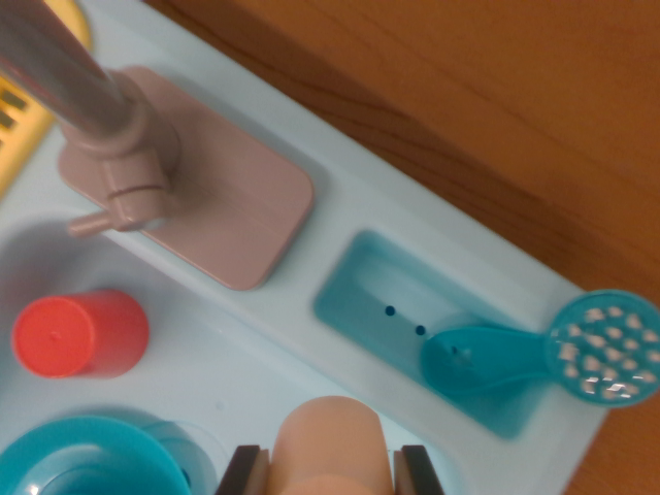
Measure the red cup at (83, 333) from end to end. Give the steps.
Real size ≈ 6.0 cm
Opposite edges: (12, 335), (147, 332)
Apparent size = √((147 - 12)² + (335 - 332)²) = 135 px
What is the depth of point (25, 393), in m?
0.289
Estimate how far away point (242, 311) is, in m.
0.234
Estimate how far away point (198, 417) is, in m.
0.291
